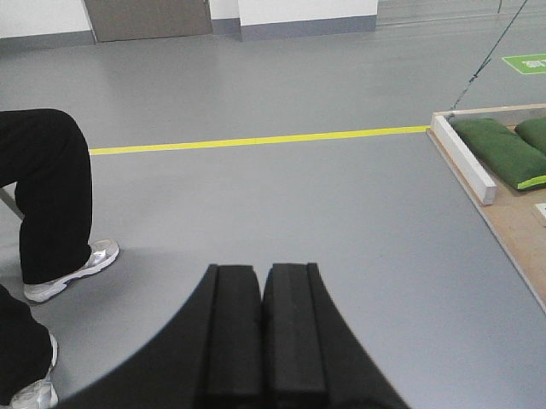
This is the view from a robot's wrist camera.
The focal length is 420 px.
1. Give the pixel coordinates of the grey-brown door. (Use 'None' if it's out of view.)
(148, 18)
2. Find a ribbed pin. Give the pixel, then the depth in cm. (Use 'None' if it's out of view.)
None
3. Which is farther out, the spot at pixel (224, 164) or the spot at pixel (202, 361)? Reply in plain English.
The spot at pixel (224, 164).
